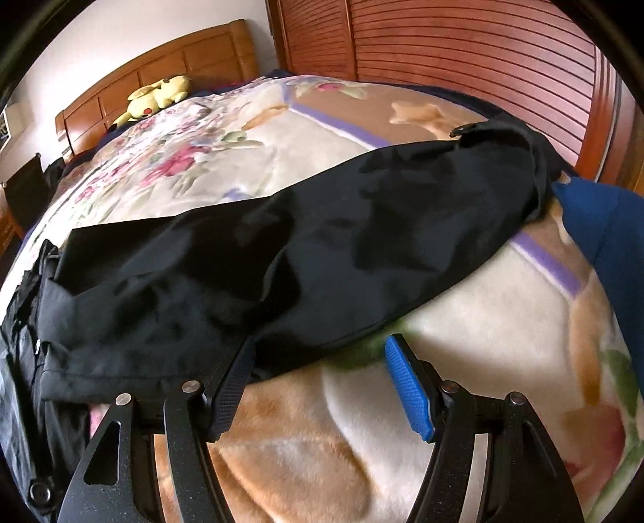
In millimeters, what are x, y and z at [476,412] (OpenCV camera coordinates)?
(49, 42, 56)

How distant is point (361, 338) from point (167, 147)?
0.564 m

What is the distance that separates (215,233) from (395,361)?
0.420 ft

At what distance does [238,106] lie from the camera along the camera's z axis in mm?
419

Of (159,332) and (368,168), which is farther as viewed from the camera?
(368,168)

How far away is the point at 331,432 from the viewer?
0.288 feet

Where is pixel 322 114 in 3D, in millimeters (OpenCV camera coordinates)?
(4, -199, 265)

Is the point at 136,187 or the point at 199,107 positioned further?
the point at 199,107

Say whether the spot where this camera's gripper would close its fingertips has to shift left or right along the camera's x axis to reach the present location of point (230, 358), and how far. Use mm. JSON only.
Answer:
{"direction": "left", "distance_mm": 35}

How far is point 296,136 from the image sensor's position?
25.1cm

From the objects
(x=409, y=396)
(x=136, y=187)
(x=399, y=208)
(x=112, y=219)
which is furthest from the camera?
(x=136, y=187)

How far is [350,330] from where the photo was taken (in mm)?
117

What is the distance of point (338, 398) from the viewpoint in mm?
97

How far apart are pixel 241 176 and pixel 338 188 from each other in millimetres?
121

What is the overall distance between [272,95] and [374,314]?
0.429m

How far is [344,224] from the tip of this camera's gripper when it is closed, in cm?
6.9

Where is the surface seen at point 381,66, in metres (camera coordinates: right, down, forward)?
(0.156, -0.514, 0.441)

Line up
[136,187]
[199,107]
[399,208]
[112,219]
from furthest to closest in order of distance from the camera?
[199,107] > [136,187] > [112,219] > [399,208]

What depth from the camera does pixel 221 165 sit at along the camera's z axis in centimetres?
26.4

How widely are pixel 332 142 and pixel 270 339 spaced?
0.195m

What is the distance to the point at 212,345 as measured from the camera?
0.378ft

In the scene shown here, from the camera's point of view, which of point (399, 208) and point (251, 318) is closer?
point (251, 318)

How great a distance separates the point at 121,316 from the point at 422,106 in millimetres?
340

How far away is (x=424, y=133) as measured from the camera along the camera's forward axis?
188mm

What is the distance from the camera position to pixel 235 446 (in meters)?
0.086

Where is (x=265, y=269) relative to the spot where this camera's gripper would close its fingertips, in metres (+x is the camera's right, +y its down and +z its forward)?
(-0.031, -0.039, 0.009)

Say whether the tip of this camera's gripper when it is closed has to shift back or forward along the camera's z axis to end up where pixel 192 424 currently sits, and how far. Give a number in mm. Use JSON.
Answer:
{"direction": "back", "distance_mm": 75}
